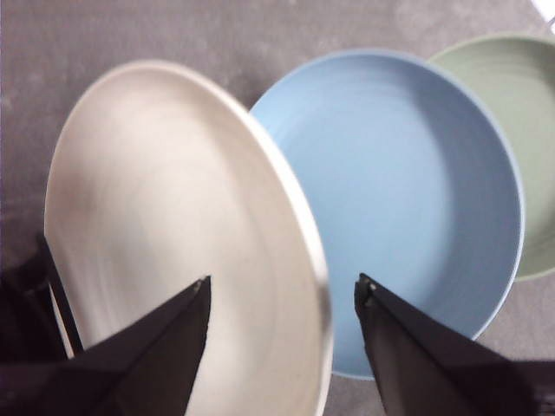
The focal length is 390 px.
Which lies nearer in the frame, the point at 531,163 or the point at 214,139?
the point at 214,139

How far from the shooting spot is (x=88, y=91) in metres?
0.19

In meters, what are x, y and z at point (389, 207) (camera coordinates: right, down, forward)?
(0.066, -0.001, 0.248)

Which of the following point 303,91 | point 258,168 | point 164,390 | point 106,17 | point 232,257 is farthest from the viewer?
point 106,17

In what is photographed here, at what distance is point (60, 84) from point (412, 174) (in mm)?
285

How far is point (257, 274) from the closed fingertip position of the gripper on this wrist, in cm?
3.5

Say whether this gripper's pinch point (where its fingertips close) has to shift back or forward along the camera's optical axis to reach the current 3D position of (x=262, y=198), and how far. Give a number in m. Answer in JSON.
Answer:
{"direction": "forward", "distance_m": 0.021}

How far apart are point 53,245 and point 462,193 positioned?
0.753 ft

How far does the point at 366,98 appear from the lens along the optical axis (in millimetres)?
246

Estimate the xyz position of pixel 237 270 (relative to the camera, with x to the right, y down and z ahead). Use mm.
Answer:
(-21, 28, 174)

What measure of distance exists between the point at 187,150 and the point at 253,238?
0.173 ft

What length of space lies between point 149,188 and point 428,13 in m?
0.55

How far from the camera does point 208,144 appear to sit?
0.17 meters

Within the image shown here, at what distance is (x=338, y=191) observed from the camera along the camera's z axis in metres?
0.27

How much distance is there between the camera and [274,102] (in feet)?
0.86

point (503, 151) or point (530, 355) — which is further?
point (530, 355)

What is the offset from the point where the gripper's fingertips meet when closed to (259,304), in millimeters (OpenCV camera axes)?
(-10, 13, 32)

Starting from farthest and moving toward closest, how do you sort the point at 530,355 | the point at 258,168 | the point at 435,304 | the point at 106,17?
the point at 530,355 > the point at 106,17 > the point at 435,304 > the point at 258,168

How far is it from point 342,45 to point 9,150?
36.2cm

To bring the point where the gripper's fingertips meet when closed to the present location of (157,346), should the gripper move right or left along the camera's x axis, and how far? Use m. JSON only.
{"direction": "left", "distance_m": 0.028}

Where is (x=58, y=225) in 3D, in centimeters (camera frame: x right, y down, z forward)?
(-12.7, 1.0, 22.3)

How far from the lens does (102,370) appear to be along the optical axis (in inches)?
2.82

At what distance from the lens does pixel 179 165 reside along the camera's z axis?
18.7 cm

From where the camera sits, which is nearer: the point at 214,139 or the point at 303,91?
the point at 214,139

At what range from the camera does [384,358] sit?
106mm

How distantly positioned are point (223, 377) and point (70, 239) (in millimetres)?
119

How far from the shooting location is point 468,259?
21.4 centimetres
